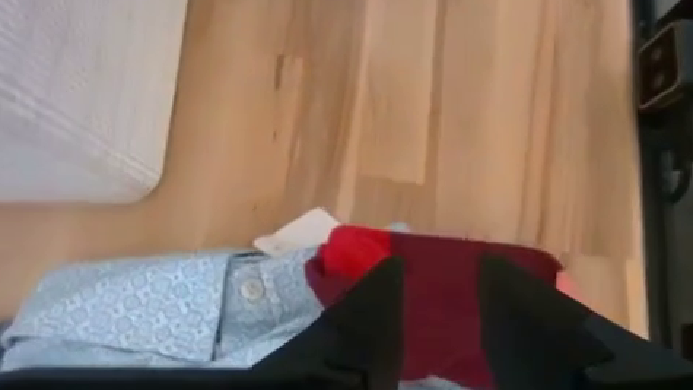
1. As viewed from the wrist camera, by how much is the patterned garment @ (x=132, y=313) above or below the gripper's line? In cm, please. Roughly is fine.
down: 7
2. How far to go forward till I'm level with the white tag @ (x=302, y=234)? In cm, please. Roughly is fine. Digits only.
16
3. How far do I need to slide sideways to line up with the patterned garment @ (x=132, y=313)? In cm, please. Roughly is fine.
left: 14
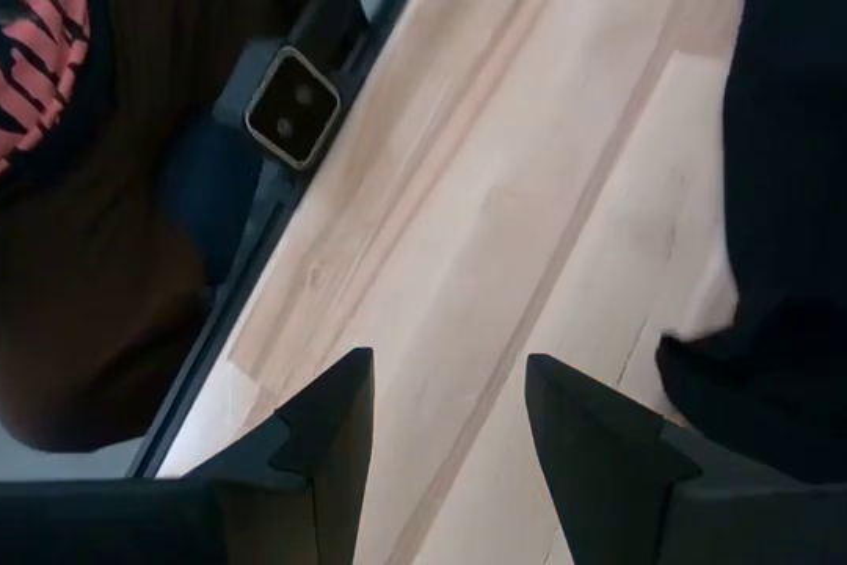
4. As viewed from the wrist camera, by how much is the black garment @ (x=788, y=383) above or below the gripper's line? In cm, please. Roughly is fine.
down: 2
5. How far to go forward till I'm level with the black garment @ (x=788, y=383)? In cm, please. Roughly is fine. Digits only.
3
6. How far do I need to slide sideways to line up with the black garment @ (x=788, y=383)? In cm, please. Roughly is fine.
right: 10
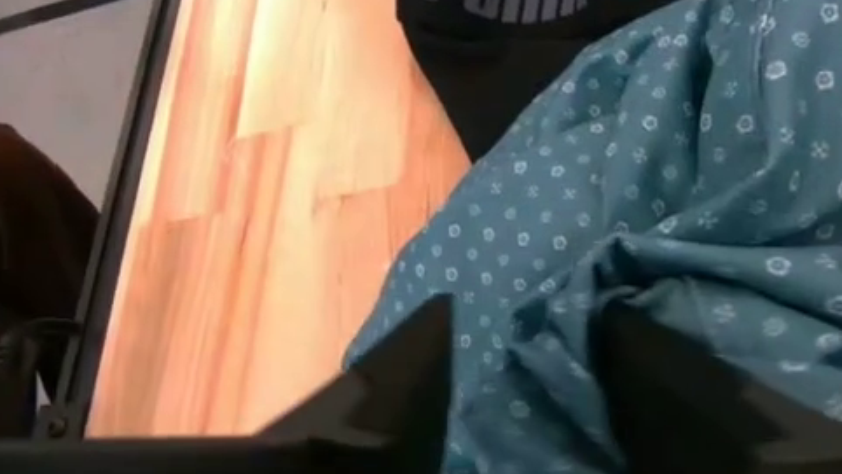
7. As viewed from the wrist camera, by how much is the teal dotted garment @ (x=760, y=172) above or below the gripper's line? In cm, please. Roughly is fine.
up: 3
8. How far do I need to slide sideways to line up with the teal dotted garment @ (x=760, y=172)? In cm, please. Roughly is fine.
right: 4
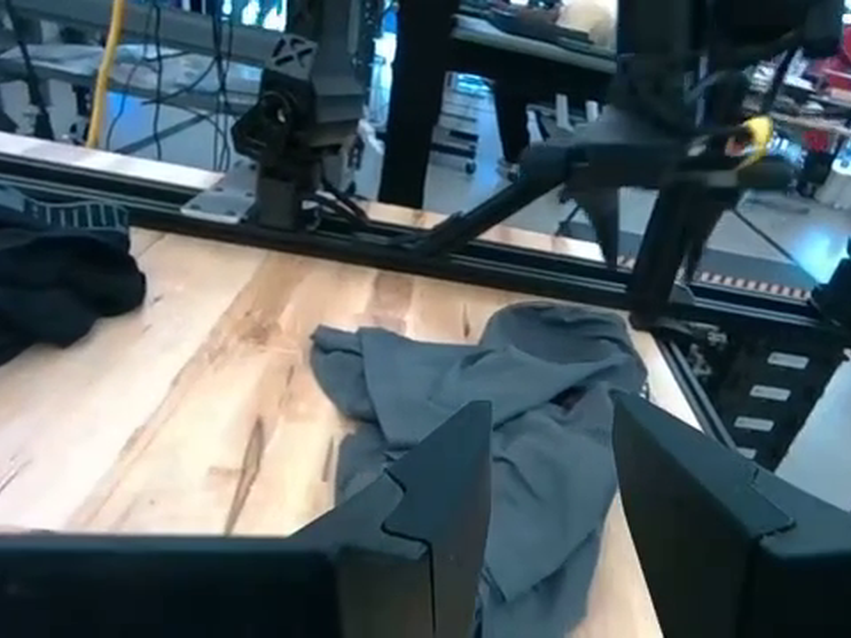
9. How far do I need to slide sideways to line up with the black fabric @ (x=36, y=277)? In cm, please. Roughly is fine.
left: 30
